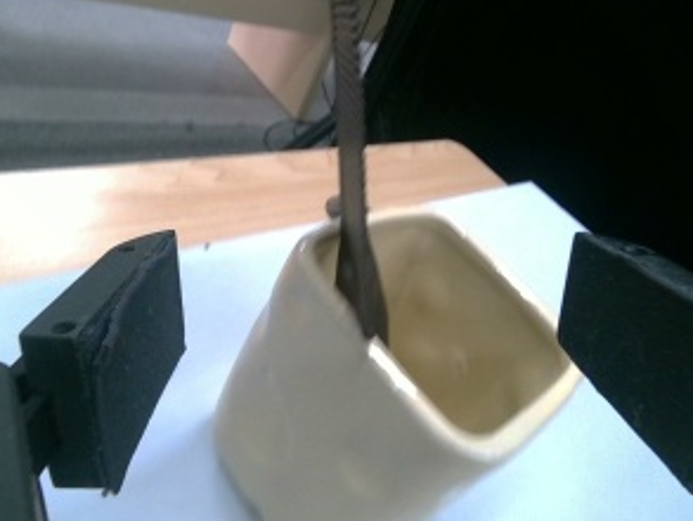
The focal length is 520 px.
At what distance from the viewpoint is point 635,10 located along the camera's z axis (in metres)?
1.05

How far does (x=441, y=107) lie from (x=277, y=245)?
4.013 ft

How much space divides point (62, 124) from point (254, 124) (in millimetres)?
603

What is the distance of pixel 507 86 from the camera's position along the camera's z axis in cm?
127.9

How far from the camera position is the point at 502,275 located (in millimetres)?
189

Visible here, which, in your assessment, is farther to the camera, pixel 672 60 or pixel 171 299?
pixel 672 60

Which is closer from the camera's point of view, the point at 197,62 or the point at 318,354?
the point at 318,354

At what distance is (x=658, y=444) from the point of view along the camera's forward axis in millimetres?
82

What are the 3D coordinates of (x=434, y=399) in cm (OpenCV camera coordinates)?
(3.7, 5.8, 21.9)

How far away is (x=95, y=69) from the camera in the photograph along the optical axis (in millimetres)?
1565

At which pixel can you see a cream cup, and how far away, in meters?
[386,408], 0.133 meters

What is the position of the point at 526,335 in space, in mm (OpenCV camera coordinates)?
(63, 26, 185)

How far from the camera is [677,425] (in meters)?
0.08

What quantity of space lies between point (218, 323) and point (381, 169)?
27.3cm

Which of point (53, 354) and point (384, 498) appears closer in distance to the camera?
point (53, 354)

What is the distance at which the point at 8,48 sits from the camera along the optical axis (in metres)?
1.46

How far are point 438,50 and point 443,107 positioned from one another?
151 mm

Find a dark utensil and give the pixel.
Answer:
(355, 185)

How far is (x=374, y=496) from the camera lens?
148mm
